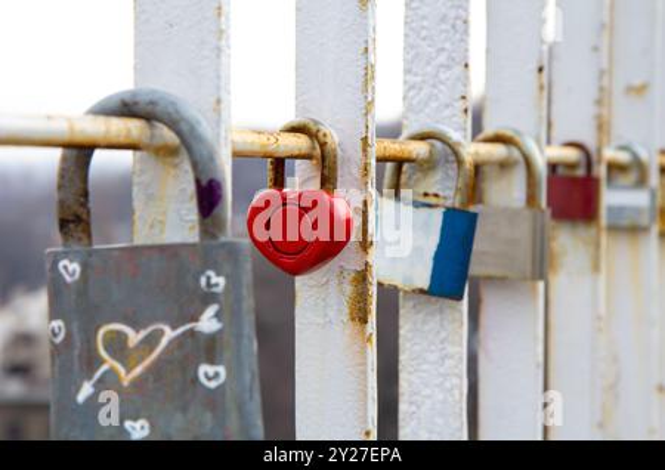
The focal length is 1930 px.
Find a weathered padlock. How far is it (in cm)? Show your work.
Position in the image: (152, 311)
Opposite edges: (144, 89), (158, 438)
Span in the image = sqrt((158 - 144)^2 + (438 - 89)^2) = 349 px
Actual span: about 12.3 cm
Distance = focal length * actual span / span in the image = 1930 * 12.3 / 349 = 68.0 cm
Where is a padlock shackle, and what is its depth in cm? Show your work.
Position in the image: (189, 141)
Opposite edges: (58, 184), (217, 150)
Span in the image = sqrt((217 - 58)^2 + (184 - 150)^2) = 163 px
Actual span: about 5.9 cm
Distance = focal length * actual span / span in the image = 1930 * 5.9 / 163 = 69.9 cm
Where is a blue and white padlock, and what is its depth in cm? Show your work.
Position in the image: (427, 231)
Opposite edges: (417, 291), (444, 129)
Span in the image = sqrt((444 - 417)^2 + (291 - 129)^2) = 164 px
Actual span: about 8.3 cm
Distance = focal length * actual span / span in the image = 1930 * 8.3 / 164 = 97.7 cm
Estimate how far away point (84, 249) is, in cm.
68.0
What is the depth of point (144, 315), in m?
0.677
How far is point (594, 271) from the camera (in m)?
1.286
